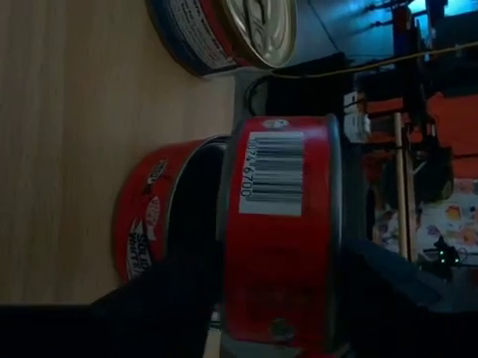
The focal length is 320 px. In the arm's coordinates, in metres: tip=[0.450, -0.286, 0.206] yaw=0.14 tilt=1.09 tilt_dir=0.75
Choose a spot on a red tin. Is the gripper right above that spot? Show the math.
Red tin: at (282, 219)
Going straight down, the gripper lands at: (137, 235)
Offset right in the picture: about -0.020 m (measured in the arm's xy plane; from this camera angle, the point appears right of the landing spot)
Offset up in the picture: about 0.004 m
Picture right, in the arm's axes = (cos(yaw), sin(yaw)) = (cos(0.14), sin(0.14)) = (0.990, 0.140)
Picture up, in the arm's axes = (-sin(yaw), cos(yaw)) = (-0.140, 0.990)
Move = offset right * picture right + offset up * picture up = -0.020 * (0.990, 0.140) + 0.004 * (-0.140, 0.990) = (-0.020, 0.001) m
Target = tip + move = (0.450, -0.286) + (-0.020, 0.001) = (0.430, -0.285) m
Distance to move = sqrt((-0.020)^2 + 0.001^2) = 0.02002 m
Lined up (within 0.02 m)? 0.02002 >= 0.02, so no
